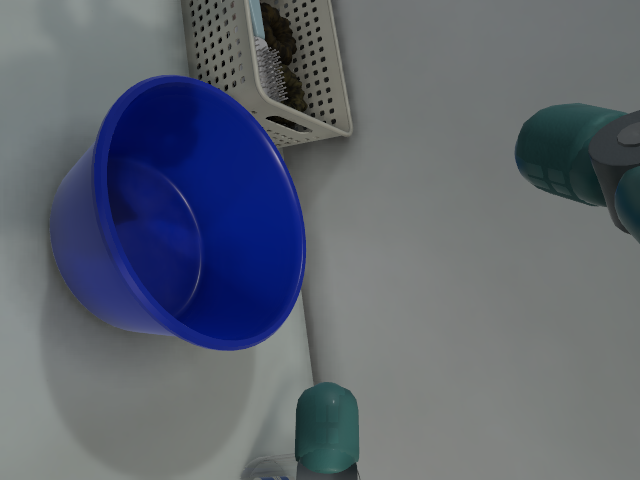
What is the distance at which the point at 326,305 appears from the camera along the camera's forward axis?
2.223 feet

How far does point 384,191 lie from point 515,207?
0.150m

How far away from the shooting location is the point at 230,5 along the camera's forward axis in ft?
1.887

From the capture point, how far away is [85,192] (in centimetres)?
38.3

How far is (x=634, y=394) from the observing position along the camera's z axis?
0.486m

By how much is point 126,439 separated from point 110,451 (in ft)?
0.053

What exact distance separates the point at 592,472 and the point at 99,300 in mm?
439

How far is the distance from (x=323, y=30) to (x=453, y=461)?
520mm

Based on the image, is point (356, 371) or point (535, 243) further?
point (356, 371)

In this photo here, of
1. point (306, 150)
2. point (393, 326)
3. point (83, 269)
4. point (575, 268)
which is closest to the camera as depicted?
point (83, 269)

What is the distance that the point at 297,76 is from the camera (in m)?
0.718

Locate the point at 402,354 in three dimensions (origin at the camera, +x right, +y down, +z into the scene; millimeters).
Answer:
(89, 124, 614)

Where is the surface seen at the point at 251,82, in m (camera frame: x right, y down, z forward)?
(-0.066, -0.152, 0.546)

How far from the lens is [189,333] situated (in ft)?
1.261

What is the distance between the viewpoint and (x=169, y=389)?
0.496 m

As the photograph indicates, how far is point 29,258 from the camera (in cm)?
42.2

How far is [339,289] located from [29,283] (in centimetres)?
34.7

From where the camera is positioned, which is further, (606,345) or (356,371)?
(356,371)

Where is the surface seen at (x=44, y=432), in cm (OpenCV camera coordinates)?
(-19.4, 13.6, 40.0)

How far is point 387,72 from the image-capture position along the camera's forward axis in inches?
26.12

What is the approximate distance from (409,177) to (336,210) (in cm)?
10.1

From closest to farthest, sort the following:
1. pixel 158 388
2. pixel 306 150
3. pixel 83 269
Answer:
pixel 83 269, pixel 158 388, pixel 306 150

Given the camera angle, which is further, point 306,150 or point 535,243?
point 306,150
